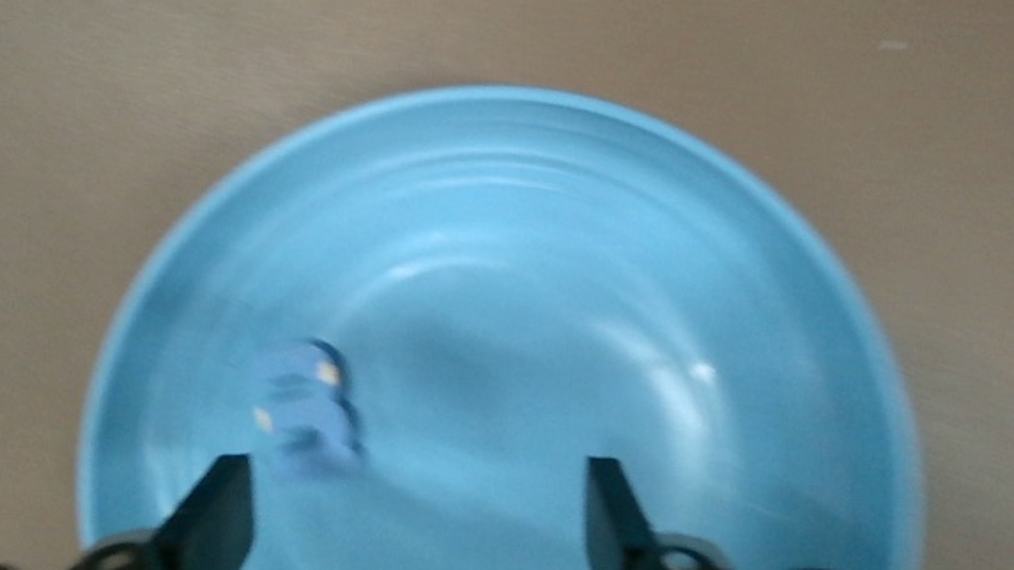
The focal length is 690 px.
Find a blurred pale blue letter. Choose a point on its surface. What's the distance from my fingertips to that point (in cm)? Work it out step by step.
Where the fingertips would meet: pixel (417, 505), depth ≈ 16.4 cm
Blurred pale blue letter: pixel (307, 408), depth ≈ 17.9 cm
Forward = object depth − fingertip depth = 17.9 − 16.4 = 1.5 cm
Right of the fingertips ≈ -3.0 cm
Down from the fingertips ≈ -2.0 cm
Distance = √(forward² + right² + down²) = √(1.5² + (-3.0)² + (-2.0)²) = 3.9 cm
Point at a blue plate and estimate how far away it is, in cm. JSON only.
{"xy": [737, 273], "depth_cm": 17.3}
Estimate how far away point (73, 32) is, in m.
0.190
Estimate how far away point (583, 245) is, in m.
0.180
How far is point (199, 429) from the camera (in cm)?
18.3
